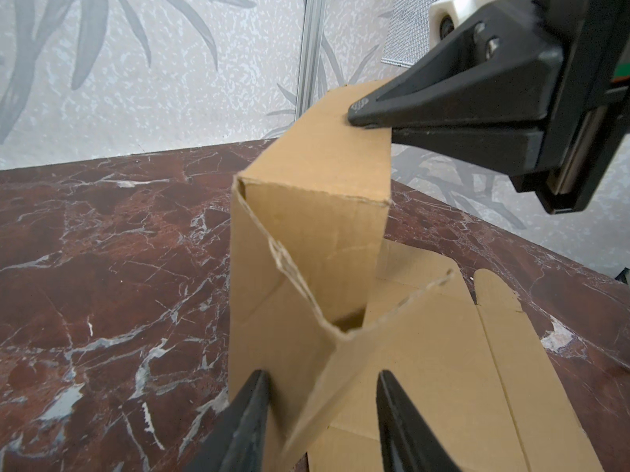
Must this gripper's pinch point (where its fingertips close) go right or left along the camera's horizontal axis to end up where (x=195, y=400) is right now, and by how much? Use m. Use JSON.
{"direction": "left", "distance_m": 0.081}

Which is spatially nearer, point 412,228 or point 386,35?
point 412,228

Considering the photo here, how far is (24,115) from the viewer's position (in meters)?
0.382

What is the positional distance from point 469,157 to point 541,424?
20.9cm

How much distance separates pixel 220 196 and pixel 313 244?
35.2 centimetres

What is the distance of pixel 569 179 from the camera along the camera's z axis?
0.114m

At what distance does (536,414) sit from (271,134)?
0.693 m

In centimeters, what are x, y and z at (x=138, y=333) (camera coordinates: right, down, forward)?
(-13.6, 7.0, 21.0)

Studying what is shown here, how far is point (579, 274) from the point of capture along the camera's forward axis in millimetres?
377

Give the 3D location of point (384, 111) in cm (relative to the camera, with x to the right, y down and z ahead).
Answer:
(3.1, -5.2, 11.8)

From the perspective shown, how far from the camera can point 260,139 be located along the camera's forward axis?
2.247 ft

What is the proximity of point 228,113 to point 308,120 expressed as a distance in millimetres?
537

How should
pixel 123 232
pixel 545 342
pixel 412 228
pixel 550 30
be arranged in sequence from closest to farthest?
pixel 550 30 → pixel 545 342 → pixel 123 232 → pixel 412 228

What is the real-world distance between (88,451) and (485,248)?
0.467 meters

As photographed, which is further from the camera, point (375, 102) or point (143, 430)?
point (143, 430)

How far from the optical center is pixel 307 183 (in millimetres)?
79

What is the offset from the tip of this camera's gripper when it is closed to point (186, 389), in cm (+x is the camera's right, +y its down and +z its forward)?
(-8.9, 4.7, 8.9)

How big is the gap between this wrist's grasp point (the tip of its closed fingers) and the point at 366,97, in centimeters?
12.4

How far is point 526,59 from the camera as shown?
8.4cm

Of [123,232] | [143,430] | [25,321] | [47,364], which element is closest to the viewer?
[143,430]

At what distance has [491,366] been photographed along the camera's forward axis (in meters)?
0.226

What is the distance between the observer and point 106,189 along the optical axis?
0.364m

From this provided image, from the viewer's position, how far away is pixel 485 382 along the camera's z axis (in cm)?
21.3

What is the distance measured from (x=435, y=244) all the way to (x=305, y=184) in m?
0.355

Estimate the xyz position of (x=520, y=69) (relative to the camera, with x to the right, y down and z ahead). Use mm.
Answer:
(68, -52, 85)

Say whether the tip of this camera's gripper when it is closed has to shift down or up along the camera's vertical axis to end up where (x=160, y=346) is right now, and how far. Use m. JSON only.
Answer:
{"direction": "down", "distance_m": 0.028}

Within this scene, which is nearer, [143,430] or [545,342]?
[143,430]
